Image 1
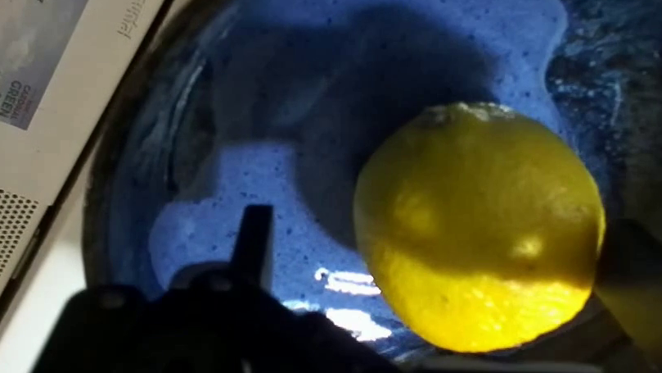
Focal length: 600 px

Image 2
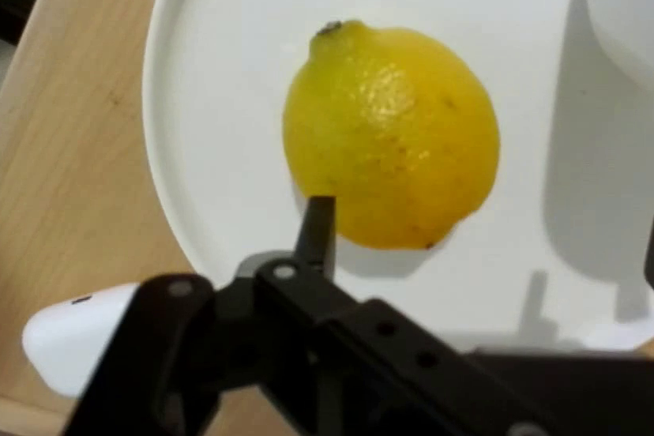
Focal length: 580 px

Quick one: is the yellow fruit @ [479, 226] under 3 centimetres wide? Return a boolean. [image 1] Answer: False
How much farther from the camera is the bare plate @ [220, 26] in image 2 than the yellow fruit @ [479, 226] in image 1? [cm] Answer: 6.9 centimetres.
